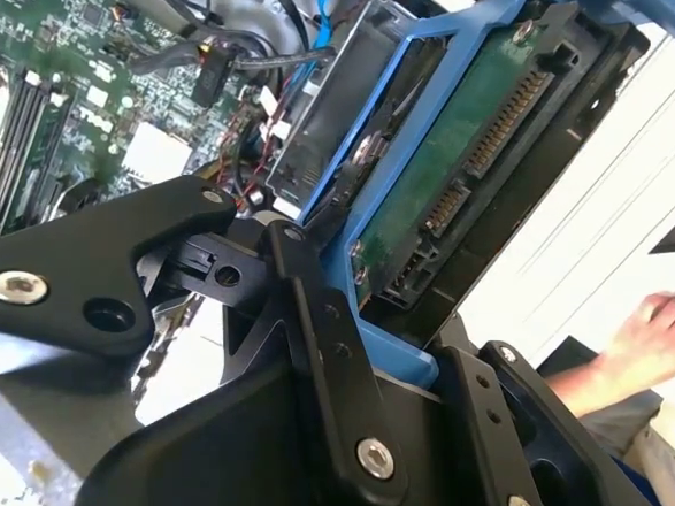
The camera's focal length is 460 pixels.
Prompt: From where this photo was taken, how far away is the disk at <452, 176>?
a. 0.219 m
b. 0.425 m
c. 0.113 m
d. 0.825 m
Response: c. 0.113 m

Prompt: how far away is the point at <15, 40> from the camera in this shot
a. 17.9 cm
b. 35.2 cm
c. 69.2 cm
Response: b. 35.2 cm

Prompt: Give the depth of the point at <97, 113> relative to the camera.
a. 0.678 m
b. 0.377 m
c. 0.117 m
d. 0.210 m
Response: b. 0.377 m

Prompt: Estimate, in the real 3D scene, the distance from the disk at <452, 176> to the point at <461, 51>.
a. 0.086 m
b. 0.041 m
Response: b. 0.041 m

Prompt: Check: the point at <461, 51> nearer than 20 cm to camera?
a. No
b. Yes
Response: b. Yes

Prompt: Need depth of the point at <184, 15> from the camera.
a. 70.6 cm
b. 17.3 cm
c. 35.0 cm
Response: c. 35.0 cm

